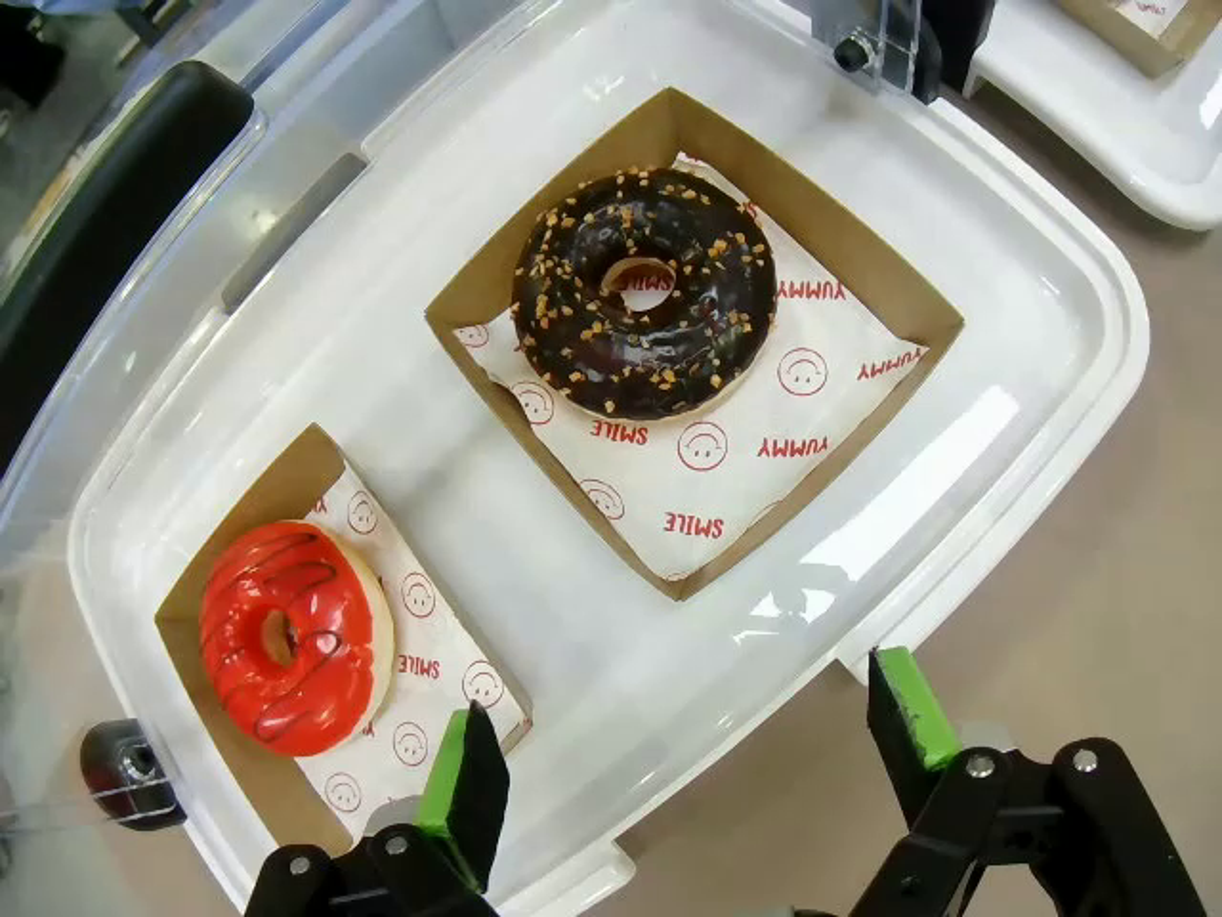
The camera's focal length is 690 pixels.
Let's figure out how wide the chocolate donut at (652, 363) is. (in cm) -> About 8.7 centimeters
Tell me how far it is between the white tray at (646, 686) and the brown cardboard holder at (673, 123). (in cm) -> About 20.7 centimeters
